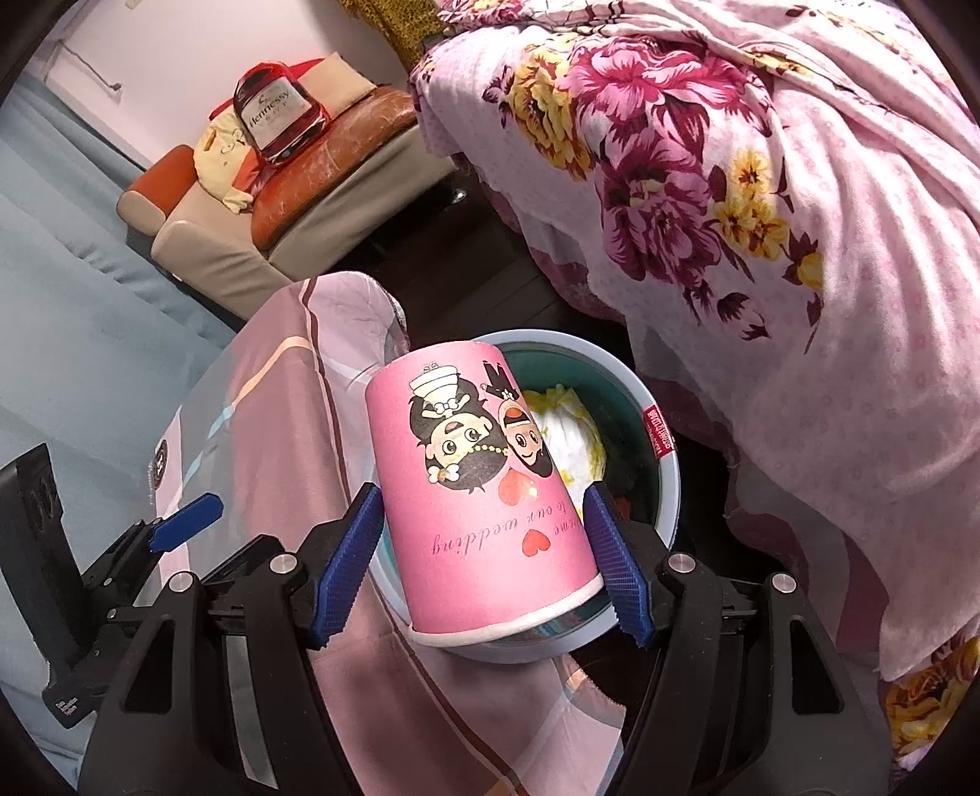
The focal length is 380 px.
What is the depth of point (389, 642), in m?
0.193
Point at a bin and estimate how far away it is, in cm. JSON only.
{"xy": [671, 478], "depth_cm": 19.4}
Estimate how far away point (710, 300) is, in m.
0.194
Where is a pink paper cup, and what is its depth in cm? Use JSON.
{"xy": [478, 490], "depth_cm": 9.4}
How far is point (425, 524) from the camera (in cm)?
9.4
